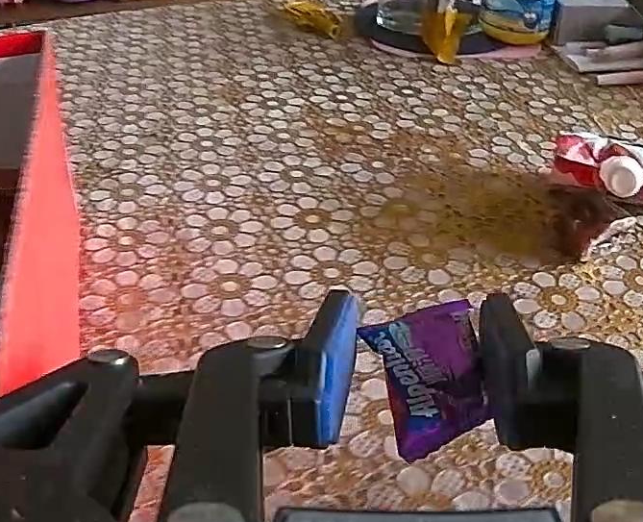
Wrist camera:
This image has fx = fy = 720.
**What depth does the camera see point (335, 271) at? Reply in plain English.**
Around 0.335 metres.

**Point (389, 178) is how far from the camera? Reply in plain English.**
I'd estimate 0.398 metres.

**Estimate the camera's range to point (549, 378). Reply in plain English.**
0.104 metres from the camera.

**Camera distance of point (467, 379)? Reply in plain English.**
0.133 metres from the camera.

